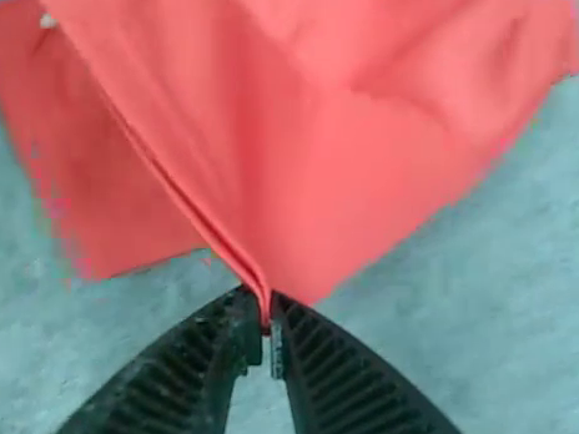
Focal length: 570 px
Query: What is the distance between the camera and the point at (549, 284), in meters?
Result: 0.302
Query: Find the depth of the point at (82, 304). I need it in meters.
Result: 0.245
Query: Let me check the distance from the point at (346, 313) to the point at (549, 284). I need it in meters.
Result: 0.116
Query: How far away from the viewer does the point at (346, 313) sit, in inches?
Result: 10.8
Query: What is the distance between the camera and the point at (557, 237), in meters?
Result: 0.298
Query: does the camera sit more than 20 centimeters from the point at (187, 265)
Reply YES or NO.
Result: YES
